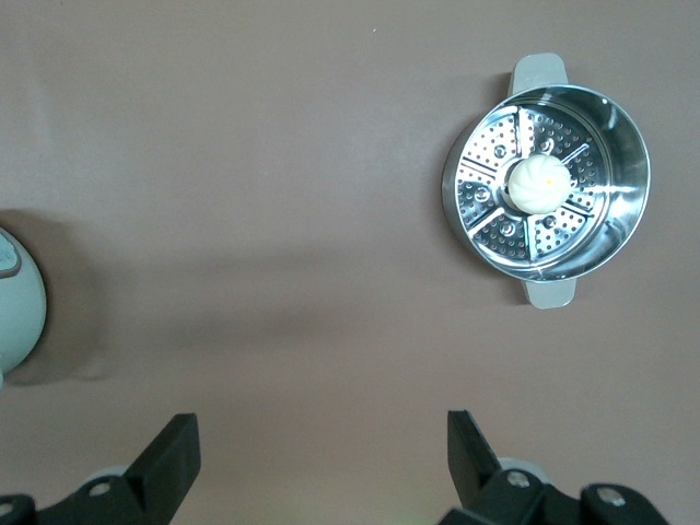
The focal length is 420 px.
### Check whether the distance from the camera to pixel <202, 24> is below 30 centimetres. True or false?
false

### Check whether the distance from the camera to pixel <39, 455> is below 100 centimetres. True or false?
true

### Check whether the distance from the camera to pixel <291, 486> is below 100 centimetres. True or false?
true

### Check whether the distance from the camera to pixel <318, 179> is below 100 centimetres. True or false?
true

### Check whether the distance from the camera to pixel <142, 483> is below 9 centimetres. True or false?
false

